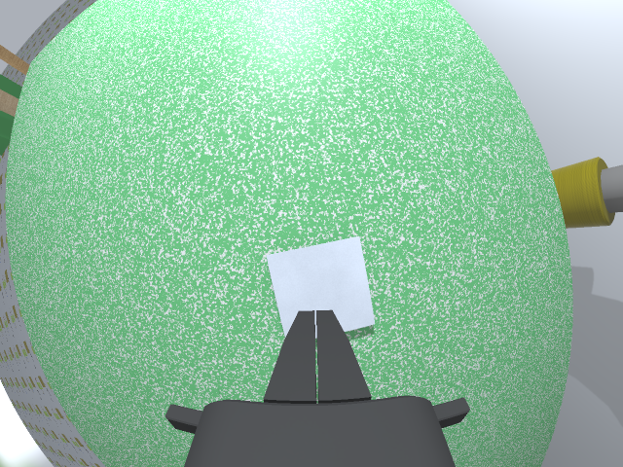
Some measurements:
the depth at the point at column 187, row 182?
a) 28.1 centimeters
b) 14.1 centimeters
Answer: b
Less than 7.3 centimeters between the lens and the point at column 301, row 293?
a) No
b) Yes
Answer: a
Estimate how far from the lens the tile at column 323, row 283 is.
a) 13.7 centimeters
b) 6.5 centimeters
Answer: a
